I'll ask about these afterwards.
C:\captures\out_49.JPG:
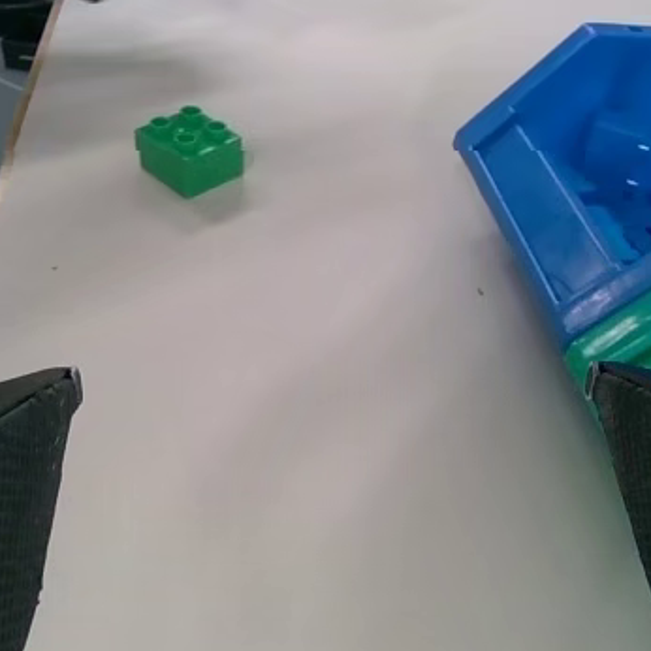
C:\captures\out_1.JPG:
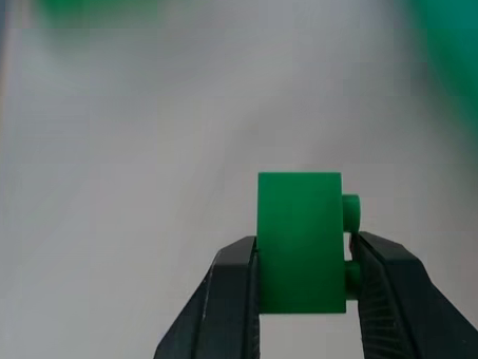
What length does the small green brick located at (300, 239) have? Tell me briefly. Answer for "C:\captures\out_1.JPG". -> 3.1 centimetres end to end.
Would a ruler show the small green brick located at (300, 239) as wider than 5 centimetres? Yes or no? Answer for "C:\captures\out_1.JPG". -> No
